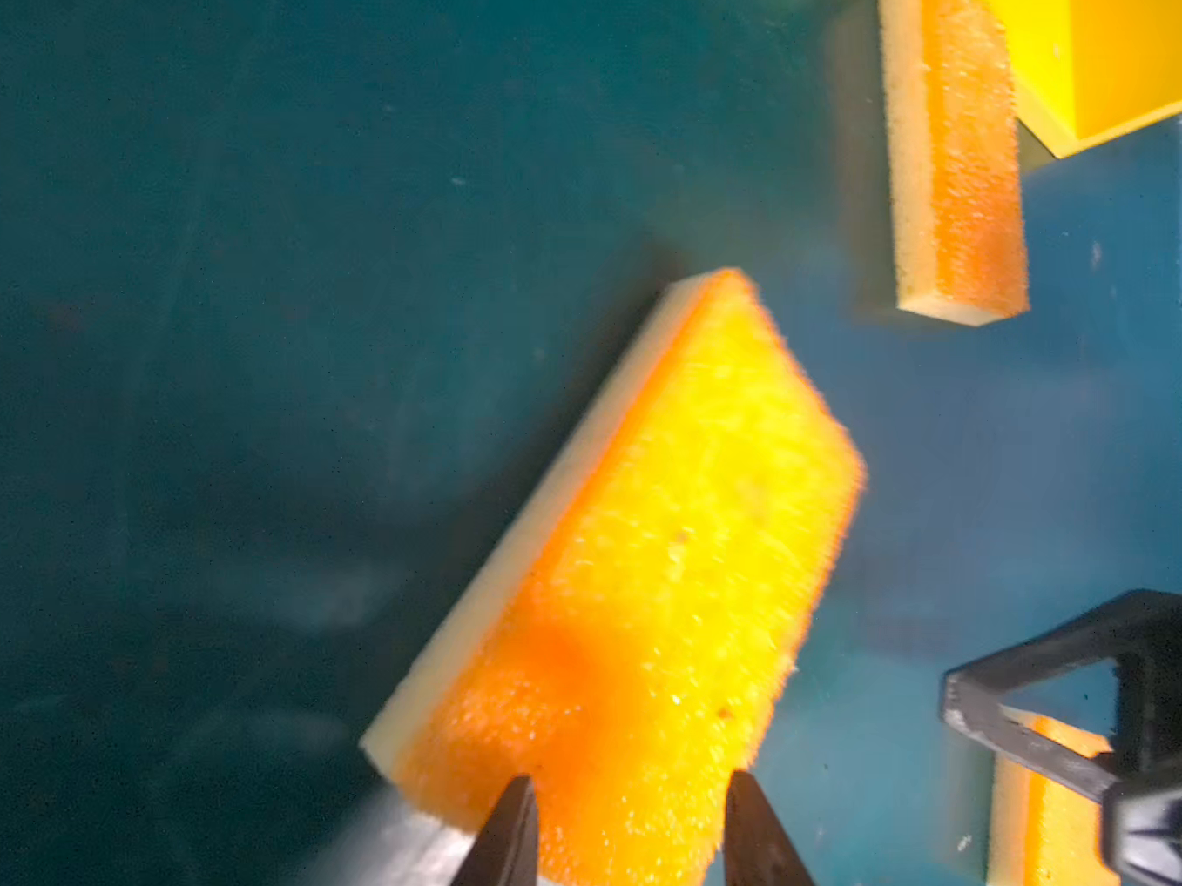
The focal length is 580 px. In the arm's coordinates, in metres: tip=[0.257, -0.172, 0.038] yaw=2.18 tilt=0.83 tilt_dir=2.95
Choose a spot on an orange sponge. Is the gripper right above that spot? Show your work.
Orange sponge: pixel (604, 665)
Going straight down, the gripper lands at: (595, 785)
Offset right in the image ≈ 0.002 m
Offset up in the image ≈ 0.018 m
Image right, in the arm's axes = (cos(yaw), sin(yaw)) = (cos(2.18), sin(2.18)) = (-0.572, 0.820)
Image up, in the arm's axes = (-sin(yaw), cos(yaw)) = (-0.820, -0.572)
Move = offset right × image right + offset up × image up = 0.002 × (-0.572, 0.820) + 0.018 × (-0.820, -0.572) = (-0.016, -0.009) m
New position = tip + move = (0.257, -0.172) + (-0.016, -0.009) = (0.241, -0.181) m
Length of the move = √((-0.016)² + (-0.009)²) = 0.018 m
Lined up (within 0.02 m)? 0.018 < 0.02, so yes
